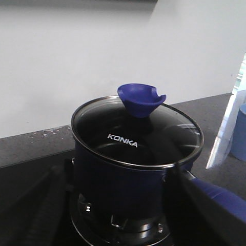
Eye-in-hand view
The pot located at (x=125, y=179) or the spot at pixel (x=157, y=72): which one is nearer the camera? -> The pot located at (x=125, y=179).
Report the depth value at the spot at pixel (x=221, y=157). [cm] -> 53.3cm.
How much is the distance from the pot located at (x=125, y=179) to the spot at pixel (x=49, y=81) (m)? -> 0.321m.
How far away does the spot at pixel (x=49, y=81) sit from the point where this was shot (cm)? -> 51.4cm.
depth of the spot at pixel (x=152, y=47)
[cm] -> 61.1cm.
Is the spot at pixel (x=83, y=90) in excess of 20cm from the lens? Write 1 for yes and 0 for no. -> 1
